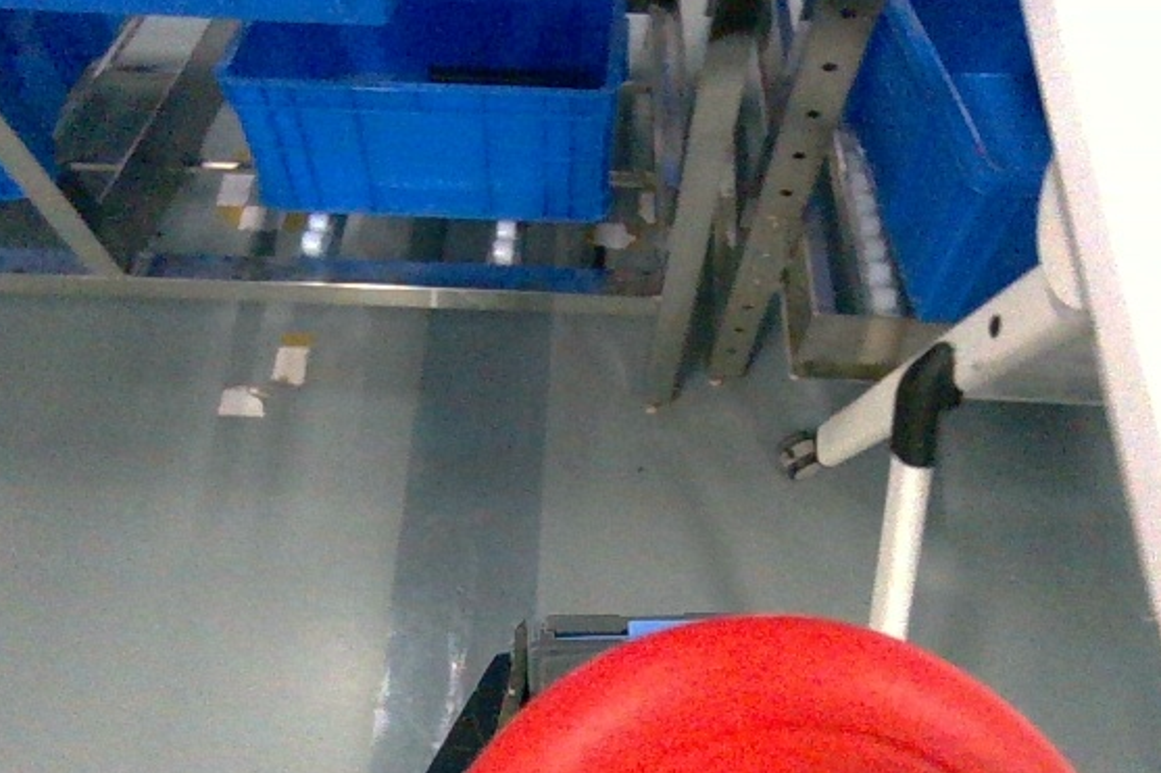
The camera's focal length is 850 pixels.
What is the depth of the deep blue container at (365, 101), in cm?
90.1
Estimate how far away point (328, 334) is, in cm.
126.1
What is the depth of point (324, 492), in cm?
115.6
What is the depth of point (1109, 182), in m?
0.41
